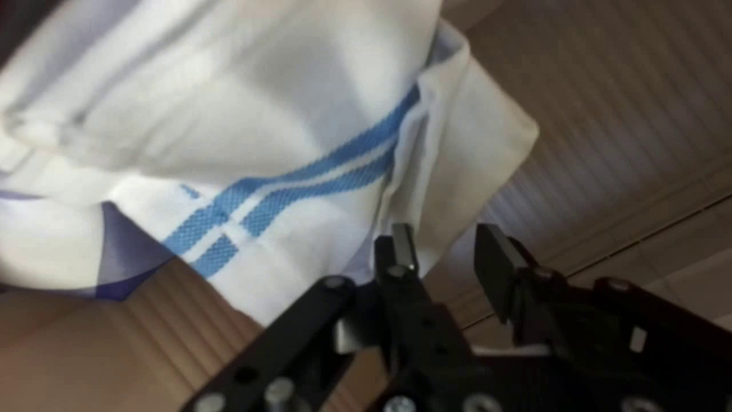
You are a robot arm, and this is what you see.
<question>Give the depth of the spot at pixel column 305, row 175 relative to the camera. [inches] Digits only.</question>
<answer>6.2</answer>
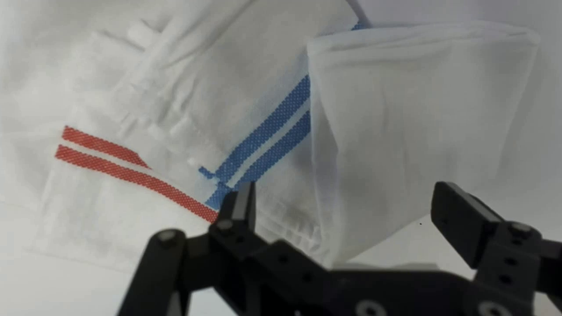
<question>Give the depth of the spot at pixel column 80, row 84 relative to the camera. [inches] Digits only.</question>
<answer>7.4</answer>
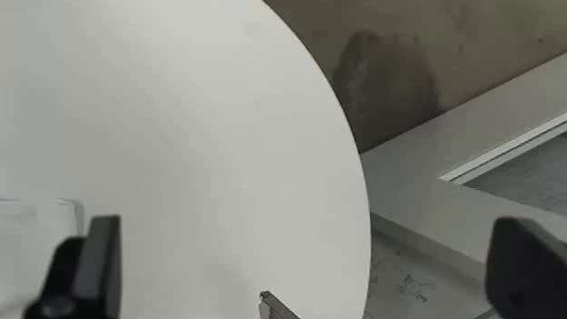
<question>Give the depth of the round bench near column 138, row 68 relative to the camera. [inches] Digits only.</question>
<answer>30.7</answer>
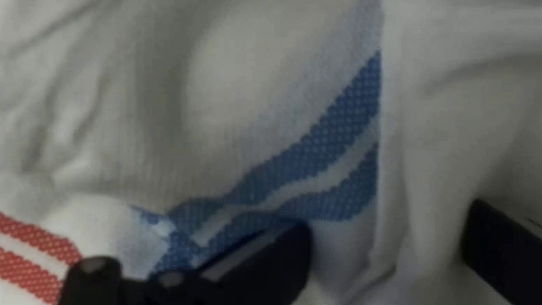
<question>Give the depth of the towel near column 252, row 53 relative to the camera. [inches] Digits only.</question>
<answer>5.0</answer>
